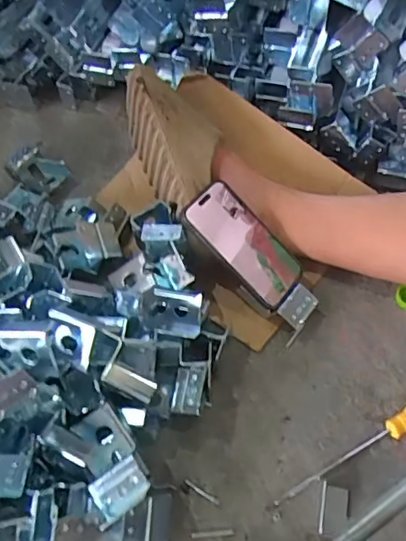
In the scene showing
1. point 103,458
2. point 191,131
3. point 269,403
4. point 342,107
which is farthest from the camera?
point 342,107

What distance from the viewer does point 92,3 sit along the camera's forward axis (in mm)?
854

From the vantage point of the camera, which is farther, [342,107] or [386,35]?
[342,107]

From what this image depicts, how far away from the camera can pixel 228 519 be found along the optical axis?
0.50 meters

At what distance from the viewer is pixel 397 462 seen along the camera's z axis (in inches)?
20.43

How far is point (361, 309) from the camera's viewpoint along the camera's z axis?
611mm

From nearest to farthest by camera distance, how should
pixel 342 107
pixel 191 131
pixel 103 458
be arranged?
pixel 103 458 < pixel 191 131 < pixel 342 107

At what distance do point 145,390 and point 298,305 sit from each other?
19.6cm

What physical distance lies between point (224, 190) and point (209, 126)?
0.331 ft

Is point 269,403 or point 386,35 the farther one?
point 386,35

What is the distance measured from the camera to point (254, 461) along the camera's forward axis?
530mm

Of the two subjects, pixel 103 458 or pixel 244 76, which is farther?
pixel 244 76

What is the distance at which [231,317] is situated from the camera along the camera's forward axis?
61.7cm

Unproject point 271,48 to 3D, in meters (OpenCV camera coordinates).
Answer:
(0.092, -0.297, 0.697)

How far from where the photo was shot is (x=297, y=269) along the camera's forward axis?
62.1cm

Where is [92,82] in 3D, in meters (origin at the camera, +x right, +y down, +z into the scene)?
(-0.167, -0.285, 0.811)

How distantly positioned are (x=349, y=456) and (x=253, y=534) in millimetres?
116

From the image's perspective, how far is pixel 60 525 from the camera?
1.395 ft

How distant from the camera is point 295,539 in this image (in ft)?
1.60

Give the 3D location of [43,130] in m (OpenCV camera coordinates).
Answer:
(-0.243, -0.214, 0.828)

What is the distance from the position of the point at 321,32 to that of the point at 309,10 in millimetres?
38

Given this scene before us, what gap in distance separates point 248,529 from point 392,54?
550mm

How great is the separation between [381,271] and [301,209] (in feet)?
0.38
